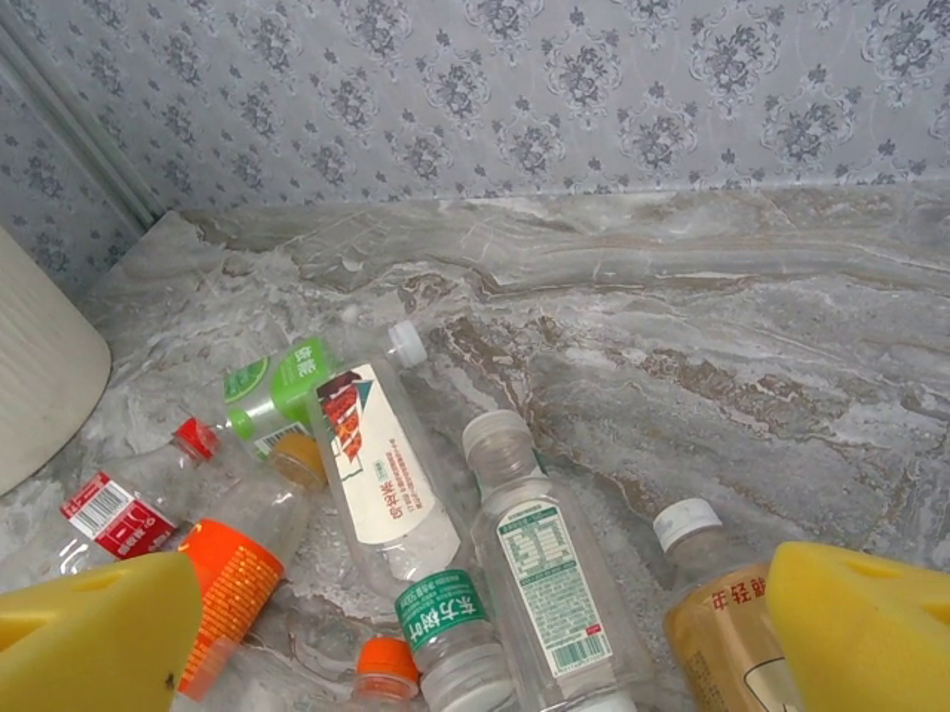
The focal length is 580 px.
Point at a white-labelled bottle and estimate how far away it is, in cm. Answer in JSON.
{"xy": [575, 651], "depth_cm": 23.3}
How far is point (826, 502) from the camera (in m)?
0.30
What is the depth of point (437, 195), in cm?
62.4
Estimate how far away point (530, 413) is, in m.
0.39
